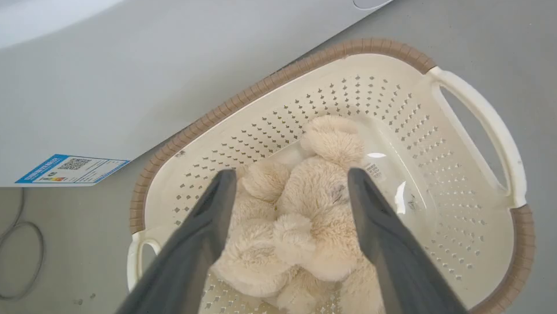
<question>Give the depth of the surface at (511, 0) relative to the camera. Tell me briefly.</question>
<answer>About 33.7 cm from the camera.</answer>
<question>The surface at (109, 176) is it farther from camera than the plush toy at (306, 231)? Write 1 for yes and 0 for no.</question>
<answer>1</answer>
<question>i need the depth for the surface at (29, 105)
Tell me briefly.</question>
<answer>Maybe 23.6 cm.</answer>
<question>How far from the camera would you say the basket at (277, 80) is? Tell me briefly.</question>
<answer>Somewhere near 24.4 cm.</answer>
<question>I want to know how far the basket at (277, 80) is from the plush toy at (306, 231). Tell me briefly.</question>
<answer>The distance is about 13.0 cm.</answer>
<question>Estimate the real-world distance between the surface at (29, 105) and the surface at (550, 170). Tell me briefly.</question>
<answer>approx 53.5 cm</answer>
